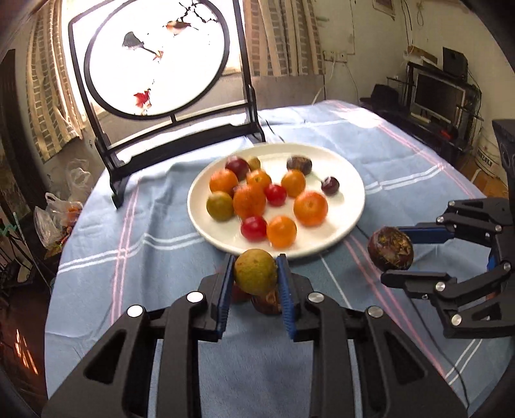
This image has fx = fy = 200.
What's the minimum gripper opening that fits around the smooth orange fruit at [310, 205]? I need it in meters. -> 0.04 meters
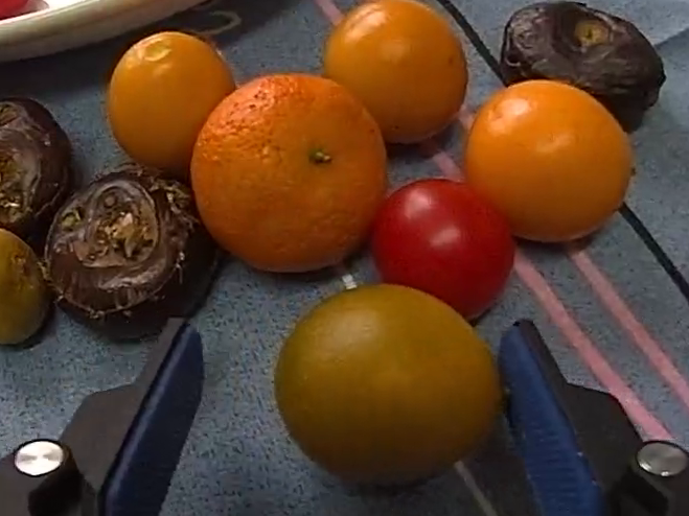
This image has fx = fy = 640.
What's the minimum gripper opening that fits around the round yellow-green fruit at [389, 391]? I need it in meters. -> 0.04 meters
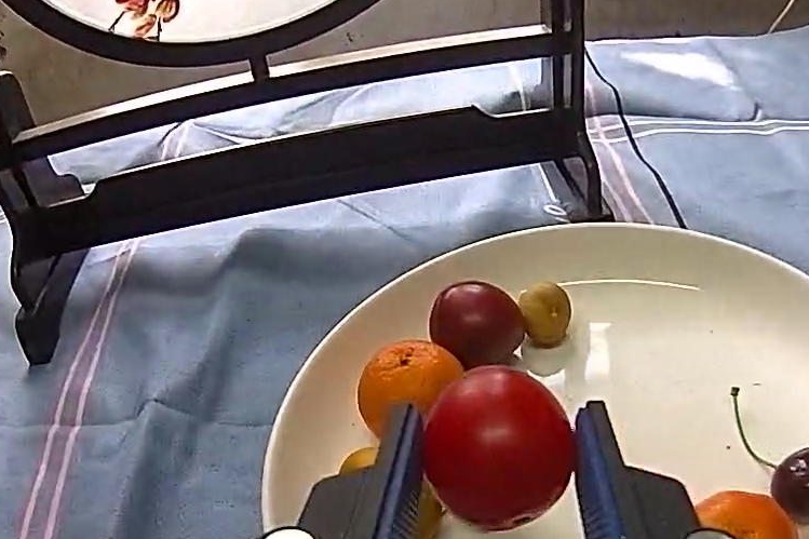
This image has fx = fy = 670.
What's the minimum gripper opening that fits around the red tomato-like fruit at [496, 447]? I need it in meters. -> 0.03 meters
